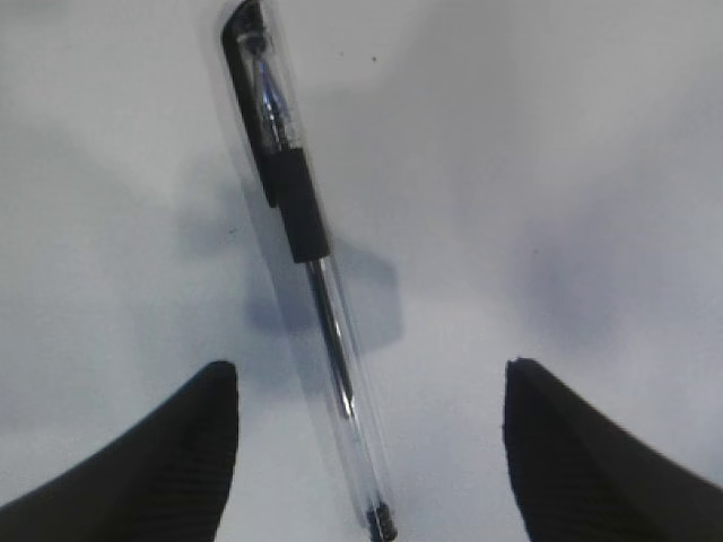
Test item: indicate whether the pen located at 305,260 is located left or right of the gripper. Left
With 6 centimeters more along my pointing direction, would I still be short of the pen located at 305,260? No
